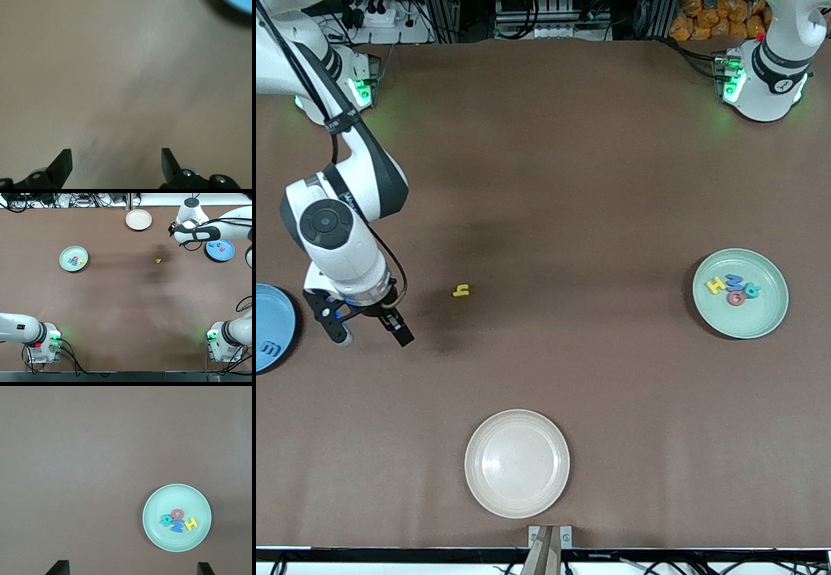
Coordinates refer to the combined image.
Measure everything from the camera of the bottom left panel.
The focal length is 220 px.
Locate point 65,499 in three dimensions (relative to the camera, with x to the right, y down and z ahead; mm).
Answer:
(-182, 60, 673)

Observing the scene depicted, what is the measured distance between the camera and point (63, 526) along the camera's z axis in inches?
26.54

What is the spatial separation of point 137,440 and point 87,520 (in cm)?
28.2

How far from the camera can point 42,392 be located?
67.7 centimetres

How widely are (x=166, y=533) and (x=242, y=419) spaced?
1.330 ft

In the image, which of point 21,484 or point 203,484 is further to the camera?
point 21,484

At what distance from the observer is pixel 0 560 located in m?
0.696

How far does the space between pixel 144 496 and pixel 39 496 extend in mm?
319

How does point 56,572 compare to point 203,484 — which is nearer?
point 56,572

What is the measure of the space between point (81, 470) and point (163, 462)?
0.803 feet

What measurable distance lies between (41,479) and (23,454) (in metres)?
0.090

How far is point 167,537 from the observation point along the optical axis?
636 millimetres

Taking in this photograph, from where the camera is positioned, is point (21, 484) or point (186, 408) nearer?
point (186, 408)

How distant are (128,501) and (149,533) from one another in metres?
0.114

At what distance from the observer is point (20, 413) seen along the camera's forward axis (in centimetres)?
68.5

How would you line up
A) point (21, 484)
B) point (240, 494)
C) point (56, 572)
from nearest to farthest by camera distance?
point (56, 572) < point (240, 494) < point (21, 484)

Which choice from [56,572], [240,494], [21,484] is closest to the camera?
[56,572]

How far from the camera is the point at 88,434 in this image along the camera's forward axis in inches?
26.13

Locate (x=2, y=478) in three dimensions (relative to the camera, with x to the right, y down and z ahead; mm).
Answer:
(-372, -4, 693)

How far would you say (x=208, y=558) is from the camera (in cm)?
62.8

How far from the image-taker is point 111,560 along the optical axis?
66.0 centimetres

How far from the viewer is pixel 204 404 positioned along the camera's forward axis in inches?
24.68

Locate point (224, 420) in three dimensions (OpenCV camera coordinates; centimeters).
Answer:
(29.1, -17.5, 62.1)
